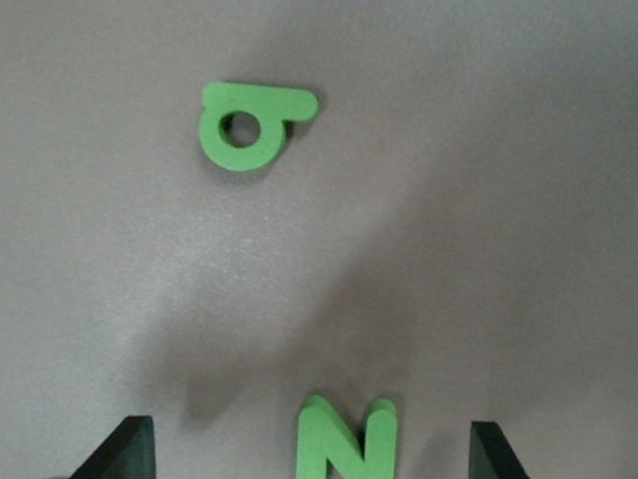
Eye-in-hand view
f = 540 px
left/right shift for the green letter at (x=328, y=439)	right by 0.5 cm
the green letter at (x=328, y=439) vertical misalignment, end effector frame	up by 0.4 cm
